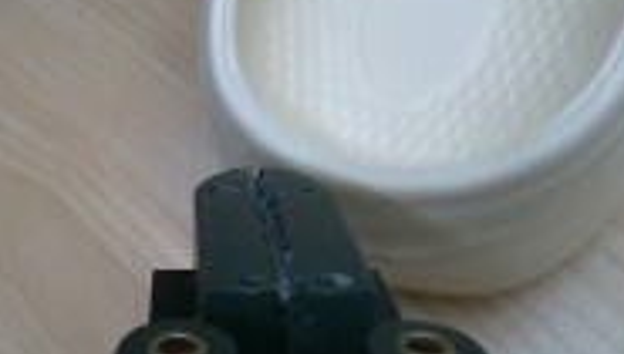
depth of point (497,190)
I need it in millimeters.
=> I'd say 113 mm.
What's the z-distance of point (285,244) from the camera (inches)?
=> Depth: 3.5 in.
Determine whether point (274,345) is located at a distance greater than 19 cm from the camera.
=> no
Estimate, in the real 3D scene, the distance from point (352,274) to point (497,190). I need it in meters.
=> About 0.038 m apart.
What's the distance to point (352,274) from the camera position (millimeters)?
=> 83 mm, roughly.
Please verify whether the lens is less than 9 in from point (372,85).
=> yes
